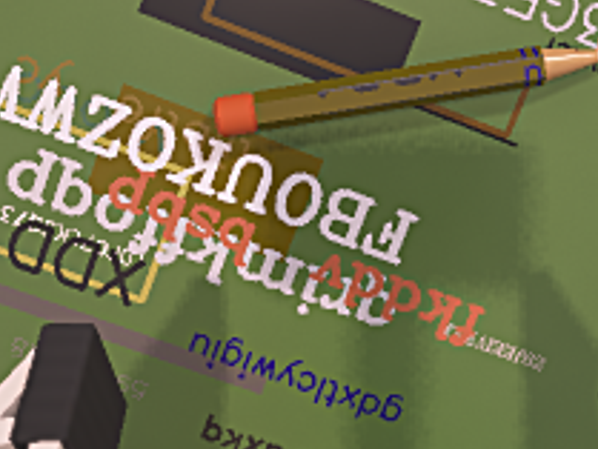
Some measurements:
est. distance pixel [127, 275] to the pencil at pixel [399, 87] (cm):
7
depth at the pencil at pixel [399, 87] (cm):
22
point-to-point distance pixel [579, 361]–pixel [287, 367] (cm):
7
